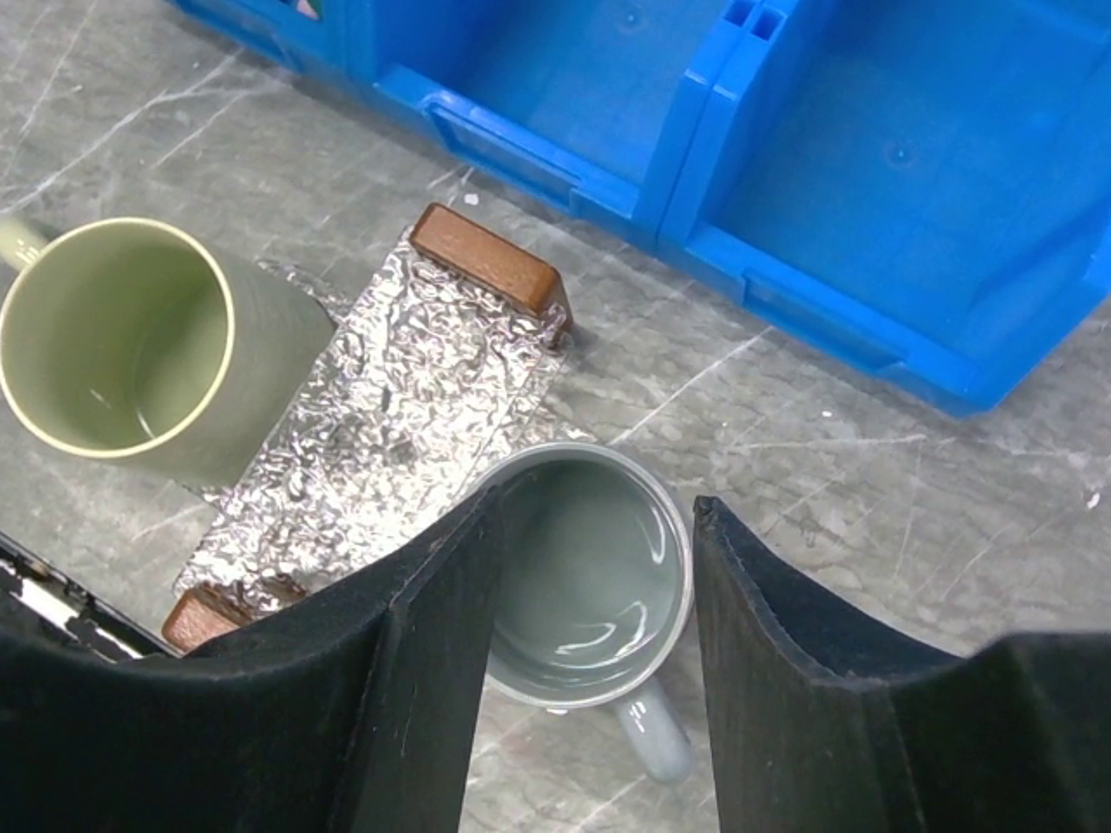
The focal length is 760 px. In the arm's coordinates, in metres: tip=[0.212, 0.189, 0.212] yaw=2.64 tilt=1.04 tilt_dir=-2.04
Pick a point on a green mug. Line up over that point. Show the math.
Green mug: pixel (162, 342)
Going straight down, the gripper lands at: (629, 524)
Gap right in the image ≈ -0.218 m
Gap up in the image ≈ 0.083 m
Image right, in the arm's axes = (cos(yaw), sin(yaw)) = (cos(2.64), sin(2.64)) = (-0.877, 0.481)
Image up, in the arm's axes = (-sin(yaw), cos(yaw)) = (-0.481, -0.877)
Move = gap right * image right + gap up * image up = -0.218 * (-0.877, 0.481) + 0.083 * (-0.481, -0.877) = (0.151, -0.178) m
Goal = tip + move = (0.212, 0.189) + (0.151, -0.178) = (0.363, 0.011) m
Length of the move = sqrt(0.151^2 + (-0.178)^2) = 0.233 m
Lined up already (within 0.02 m)? 0.233 >= 0.02, so no
